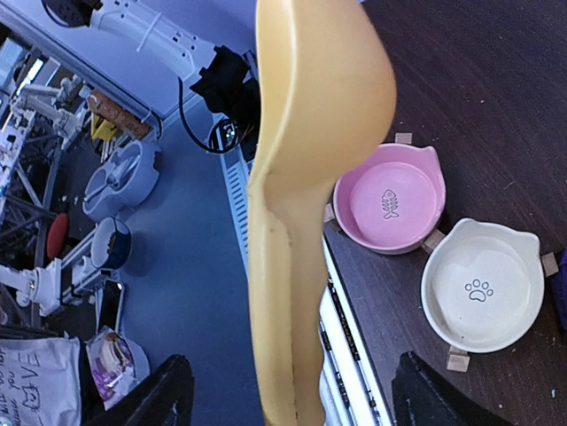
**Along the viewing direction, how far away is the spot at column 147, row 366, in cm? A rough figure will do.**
I'd estimate 45 cm.

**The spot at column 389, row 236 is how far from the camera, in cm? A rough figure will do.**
Its depth is about 33 cm.

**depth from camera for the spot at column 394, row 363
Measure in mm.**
297 mm from the camera.

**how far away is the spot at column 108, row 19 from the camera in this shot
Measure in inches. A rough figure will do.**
The camera is 12 in from the spot at column 108, row 19.

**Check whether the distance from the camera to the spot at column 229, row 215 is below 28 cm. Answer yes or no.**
no

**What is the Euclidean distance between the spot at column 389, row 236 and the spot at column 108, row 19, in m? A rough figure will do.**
Somewhere around 0.46 m.

